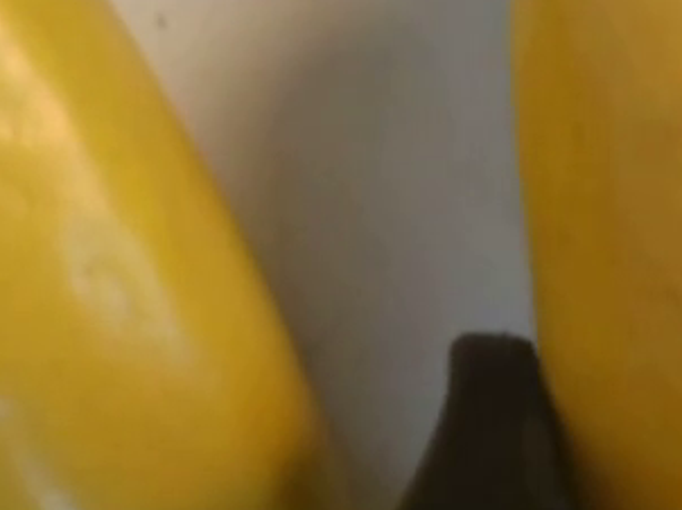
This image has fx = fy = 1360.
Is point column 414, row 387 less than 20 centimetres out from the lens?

yes

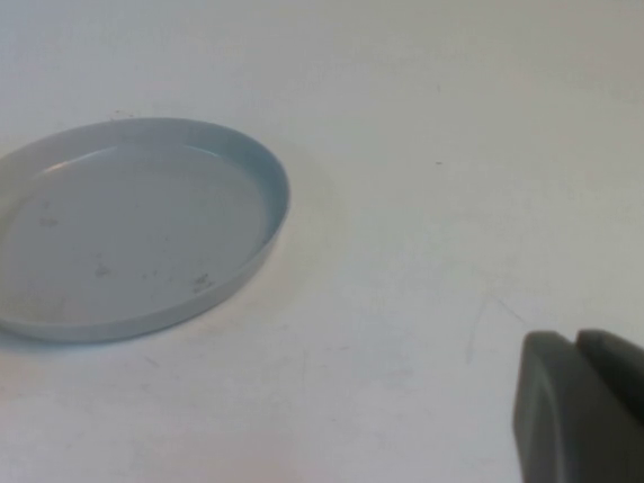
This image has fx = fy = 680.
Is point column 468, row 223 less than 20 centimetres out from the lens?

no

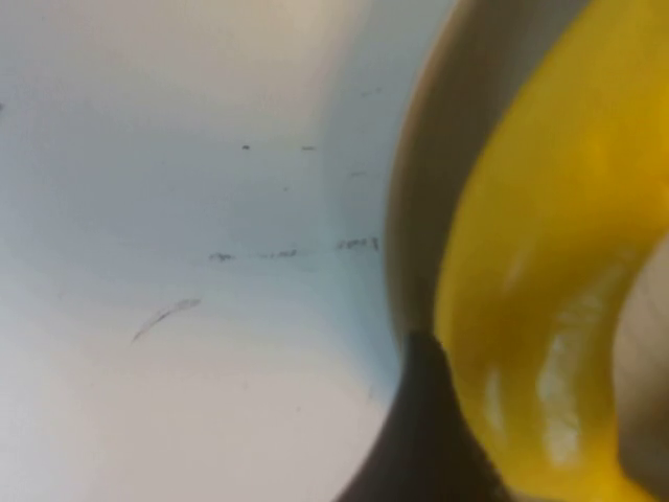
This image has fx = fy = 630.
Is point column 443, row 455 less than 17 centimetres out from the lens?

yes

